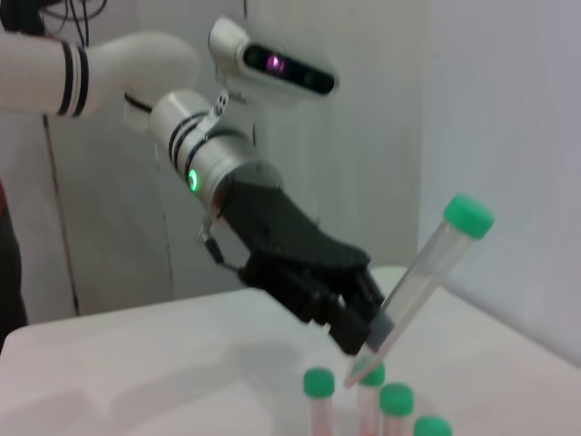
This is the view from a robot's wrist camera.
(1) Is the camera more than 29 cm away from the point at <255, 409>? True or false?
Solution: true
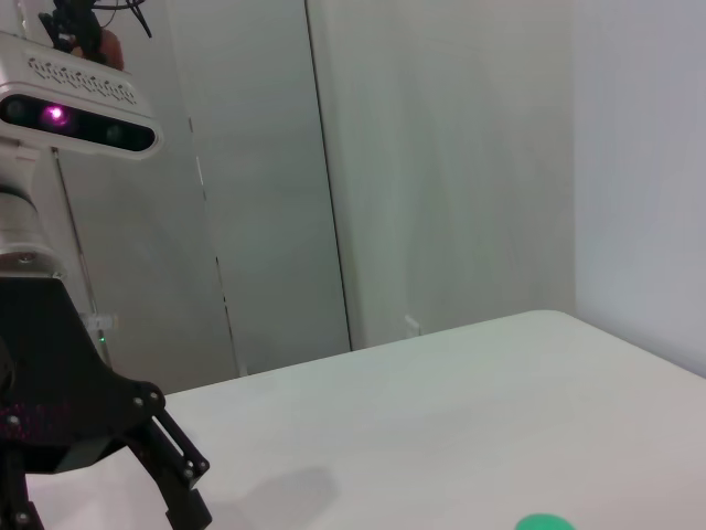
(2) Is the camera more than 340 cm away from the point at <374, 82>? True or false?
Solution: false
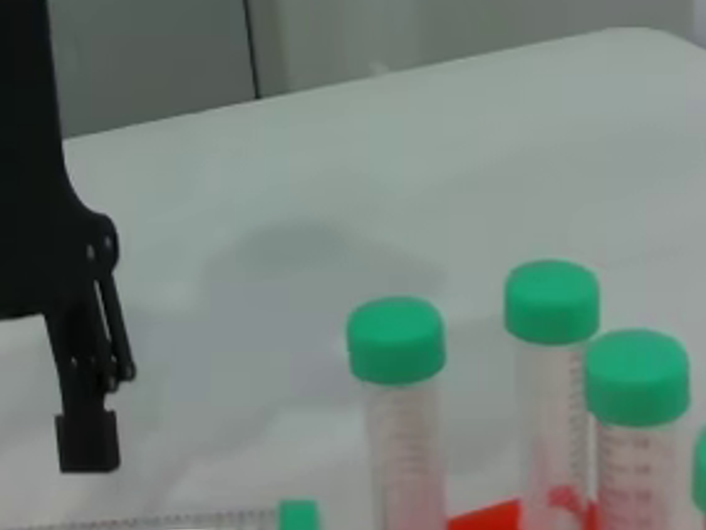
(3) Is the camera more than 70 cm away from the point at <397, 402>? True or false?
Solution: false
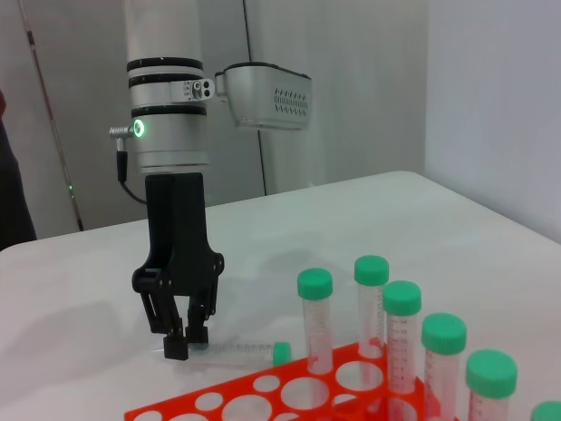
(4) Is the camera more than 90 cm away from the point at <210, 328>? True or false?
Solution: false
